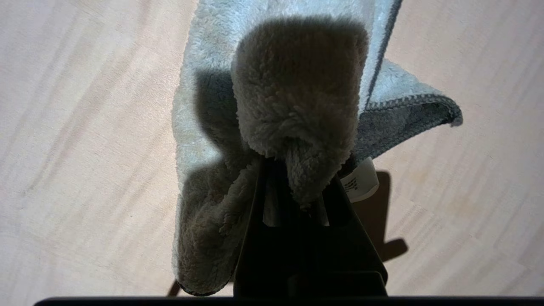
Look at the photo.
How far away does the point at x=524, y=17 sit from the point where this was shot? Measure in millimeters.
151
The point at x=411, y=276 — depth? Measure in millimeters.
182
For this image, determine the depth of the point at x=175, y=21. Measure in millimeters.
150
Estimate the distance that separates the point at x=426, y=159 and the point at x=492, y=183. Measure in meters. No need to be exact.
0.05
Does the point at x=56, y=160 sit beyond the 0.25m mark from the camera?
no
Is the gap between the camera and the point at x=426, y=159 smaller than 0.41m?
yes
